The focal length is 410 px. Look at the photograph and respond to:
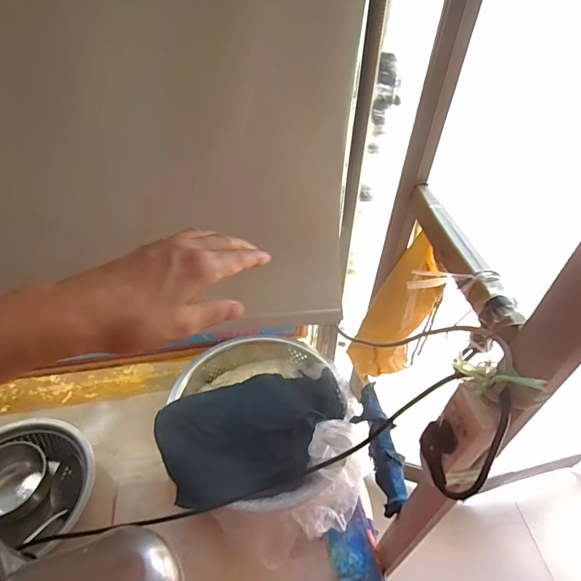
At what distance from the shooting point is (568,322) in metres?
0.316

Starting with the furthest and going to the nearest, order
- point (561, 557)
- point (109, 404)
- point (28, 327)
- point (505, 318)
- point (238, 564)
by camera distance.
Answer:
point (561, 557) > point (109, 404) > point (238, 564) > point (505, 318) > point (28, 327)

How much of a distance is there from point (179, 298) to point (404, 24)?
639 millimetres

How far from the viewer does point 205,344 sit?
1028mm

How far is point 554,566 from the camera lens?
131.7 centimetres

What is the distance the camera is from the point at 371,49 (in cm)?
56.2

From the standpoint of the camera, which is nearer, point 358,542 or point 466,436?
point 466,436

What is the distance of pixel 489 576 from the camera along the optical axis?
1225 millimetres

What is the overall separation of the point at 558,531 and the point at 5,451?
161.3 cm

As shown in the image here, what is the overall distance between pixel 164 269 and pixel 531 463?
1.434 m

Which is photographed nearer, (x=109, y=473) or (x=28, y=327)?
(x=28, y=327)

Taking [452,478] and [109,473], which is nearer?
[452,478]

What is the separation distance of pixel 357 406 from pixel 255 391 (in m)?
0.240

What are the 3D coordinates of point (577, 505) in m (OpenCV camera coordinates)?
(0.918, 0.688, 1.313)

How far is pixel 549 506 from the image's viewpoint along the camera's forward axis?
1389mm

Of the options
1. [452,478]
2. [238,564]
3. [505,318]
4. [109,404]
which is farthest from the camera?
[109,404]

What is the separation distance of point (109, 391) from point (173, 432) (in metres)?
0.295

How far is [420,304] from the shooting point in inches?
27.02

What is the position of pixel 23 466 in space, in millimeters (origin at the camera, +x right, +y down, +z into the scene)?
(-571, 377, 879)

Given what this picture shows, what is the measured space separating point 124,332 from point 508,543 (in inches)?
57.78

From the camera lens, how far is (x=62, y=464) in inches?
35.21

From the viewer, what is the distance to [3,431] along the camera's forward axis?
0.864 m

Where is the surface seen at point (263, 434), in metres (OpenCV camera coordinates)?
(-0.061, 0.323, 0.923)
